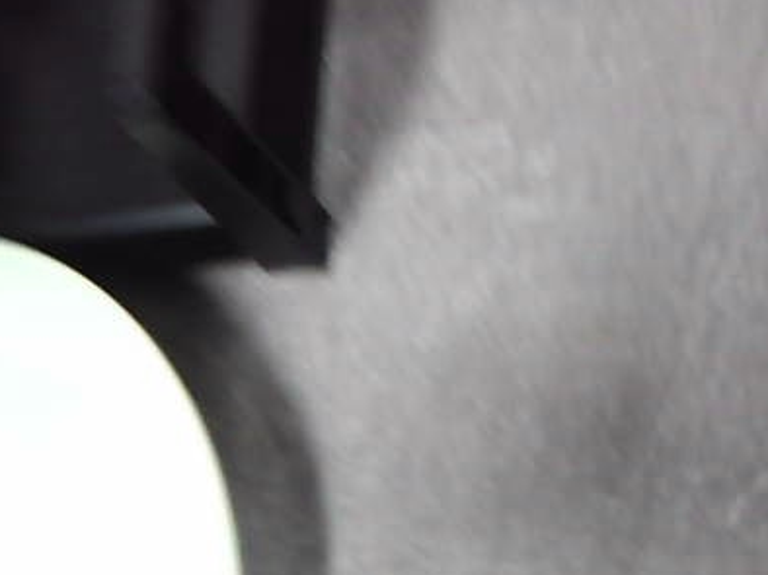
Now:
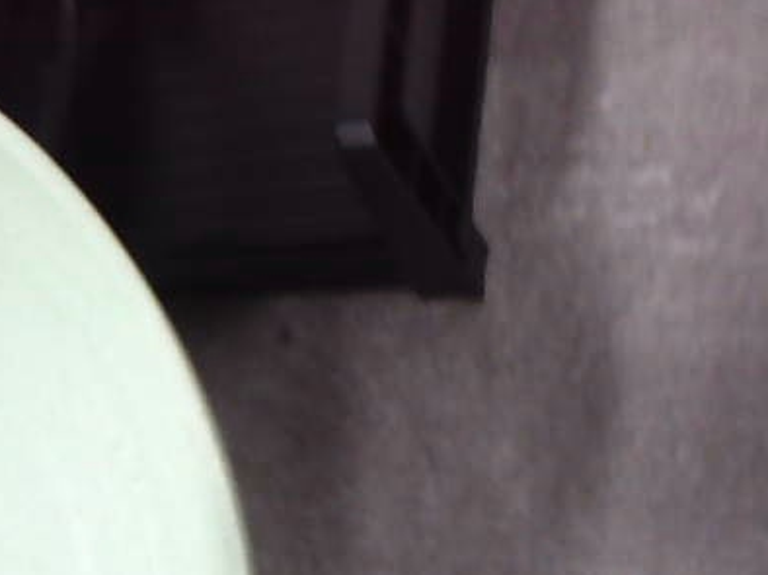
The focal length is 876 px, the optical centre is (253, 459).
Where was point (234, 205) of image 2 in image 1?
[77, 178]
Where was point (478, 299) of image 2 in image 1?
[321, 269]
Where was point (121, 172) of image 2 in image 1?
out of view
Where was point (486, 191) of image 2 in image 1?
[329, 157]
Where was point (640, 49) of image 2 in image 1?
[476, 7]
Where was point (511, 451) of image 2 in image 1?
[358, 424]
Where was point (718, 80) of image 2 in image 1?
[552, 36]
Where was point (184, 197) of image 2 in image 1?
[26, 172]
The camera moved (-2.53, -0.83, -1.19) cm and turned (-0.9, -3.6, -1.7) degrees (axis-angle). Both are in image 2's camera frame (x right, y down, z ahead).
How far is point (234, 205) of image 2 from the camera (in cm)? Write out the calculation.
Match in image 1: (77, 178)
Lens distortion: small
With the camera's turn undone = (77, 178) rotated by (0.9, 3.6, 1.7) degrees = (141, 161)
Shift in x = 141 - 234 = -93 px
Pixels from centre = 141 - 253 = -112 px
Depth = (focal length × move right - pixels from centre × move ahead) / shift = (876 × (-2.53) - (-112) × (-1.19)) / (-93) = (-2216.28 - 133.28) / (-93) = -2349.56 / (-93) = 25.3 cm
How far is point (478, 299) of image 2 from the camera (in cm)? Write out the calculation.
Match in image 1: (321, 269)
Lens distortion: small
With the camera's turn undone = (321, 269) rotated by (0.9, 3.6, 1.7) degrees = (383, 256)
Shift in x = 383 - 478 = -95 px
Pixels from centre = 383 - 253 = 130 px
Depth = (focal length × move right - pixels from centre × move ahead) / shift = (876 × (-2.53) - 130 × (-1.19)) / (-95) = (-2216.28 - (-154.7)) / (-95) = -2061.58 / (-95) = 21.7 cm
